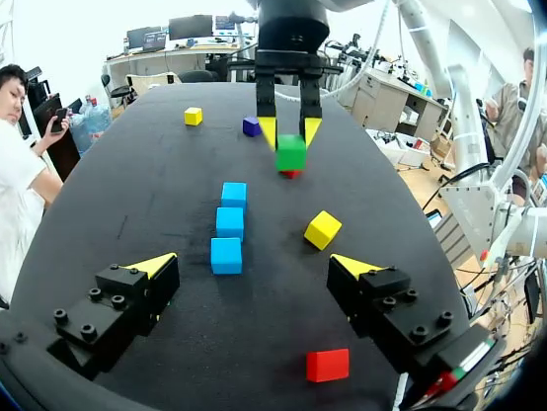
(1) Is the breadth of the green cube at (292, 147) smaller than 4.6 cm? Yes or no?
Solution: yes
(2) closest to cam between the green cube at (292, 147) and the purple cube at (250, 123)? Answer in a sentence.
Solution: Checking the green cube at (292, 147) against the purple cube at (250, 123), the one with less depth is the green cube.
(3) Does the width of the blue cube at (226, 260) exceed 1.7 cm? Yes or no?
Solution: yes
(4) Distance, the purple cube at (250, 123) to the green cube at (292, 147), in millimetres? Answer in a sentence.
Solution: The segment joining the purple cube at (250, 123) and the green cube at (292, 147) has a length of 211 mm.
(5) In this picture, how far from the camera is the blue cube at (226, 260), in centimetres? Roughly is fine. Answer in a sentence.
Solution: The z-distance from the camera to the blue cube at (226, 260) is 19 cm.
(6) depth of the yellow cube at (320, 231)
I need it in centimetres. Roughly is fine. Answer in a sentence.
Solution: The camera sees the yellow cube at (320, 231) at a depth of 23 cm.
